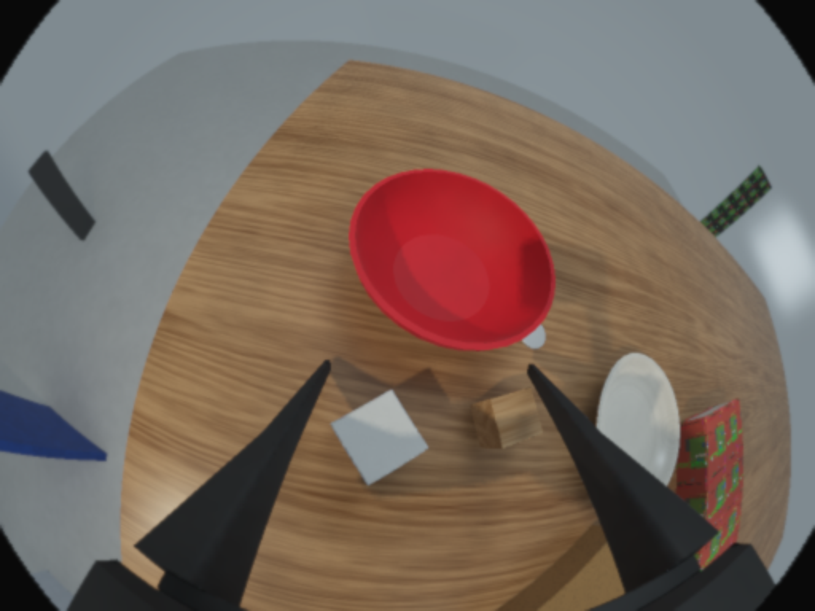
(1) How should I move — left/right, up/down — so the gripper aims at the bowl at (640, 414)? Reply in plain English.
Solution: Adjust 169 mm right and 58 mm down.
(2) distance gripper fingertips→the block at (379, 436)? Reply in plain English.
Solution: 45 mm, roughly.
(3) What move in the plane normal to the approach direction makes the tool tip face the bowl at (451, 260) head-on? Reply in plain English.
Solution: The move is 15 mm right and 43 mm up.
